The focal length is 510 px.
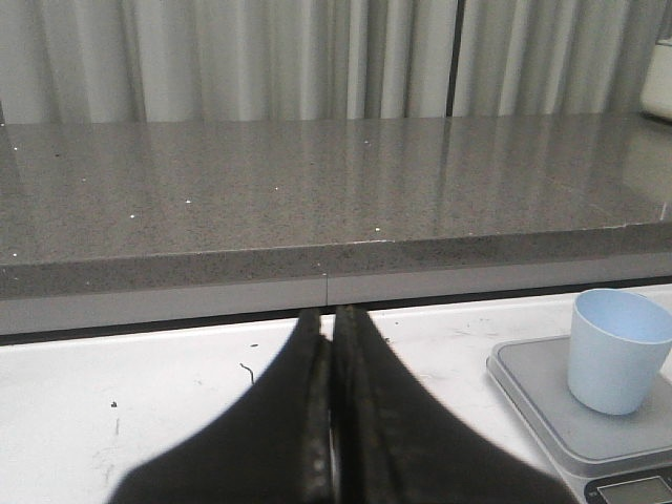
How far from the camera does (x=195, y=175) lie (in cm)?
79.7

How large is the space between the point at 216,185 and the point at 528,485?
0.733 meters

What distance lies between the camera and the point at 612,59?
1236 millimetres

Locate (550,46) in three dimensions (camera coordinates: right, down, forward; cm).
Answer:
(50.3, -42.8, 122.1)

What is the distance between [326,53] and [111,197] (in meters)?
0.628

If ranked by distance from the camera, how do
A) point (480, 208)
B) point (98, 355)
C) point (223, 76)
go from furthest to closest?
point (223, 76) > point (480, 208) > point (98, 355)

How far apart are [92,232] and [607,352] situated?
0.533 meters

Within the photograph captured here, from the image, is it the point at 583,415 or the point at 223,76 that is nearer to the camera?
the point at 583,415

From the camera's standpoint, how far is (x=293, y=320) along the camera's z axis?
0.605 m

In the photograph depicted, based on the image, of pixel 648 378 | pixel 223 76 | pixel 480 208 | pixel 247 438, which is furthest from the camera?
pixel 223 76

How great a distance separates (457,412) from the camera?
1.569 ft

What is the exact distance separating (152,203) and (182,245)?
14.6 cm

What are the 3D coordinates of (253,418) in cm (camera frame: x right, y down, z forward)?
(-1.2, 2.7, 7.4)

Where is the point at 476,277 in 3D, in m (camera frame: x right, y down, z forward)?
(0.174, 0.061, 0.646)

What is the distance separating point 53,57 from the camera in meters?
1.048

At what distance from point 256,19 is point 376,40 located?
268 millimetres

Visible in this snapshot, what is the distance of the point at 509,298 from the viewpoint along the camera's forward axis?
662 mm

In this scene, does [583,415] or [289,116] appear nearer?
[583,415]

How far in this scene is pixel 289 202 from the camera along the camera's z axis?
70.1 cm

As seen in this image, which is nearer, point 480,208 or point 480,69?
point 480,208

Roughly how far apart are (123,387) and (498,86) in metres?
1.071

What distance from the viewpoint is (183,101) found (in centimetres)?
111.3

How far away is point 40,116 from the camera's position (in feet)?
3.517
